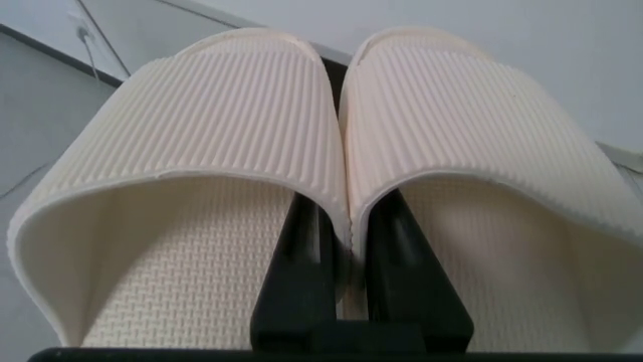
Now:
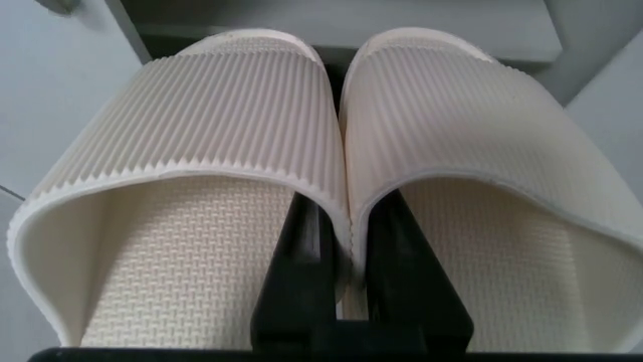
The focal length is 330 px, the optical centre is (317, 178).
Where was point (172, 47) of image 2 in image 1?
hidden
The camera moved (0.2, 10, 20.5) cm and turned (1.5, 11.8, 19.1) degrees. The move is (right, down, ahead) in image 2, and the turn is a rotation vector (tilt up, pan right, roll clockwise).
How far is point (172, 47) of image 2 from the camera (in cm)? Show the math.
In image 1: hidden, so can't triangulate
Estimated depth ≈ 29.9 cm
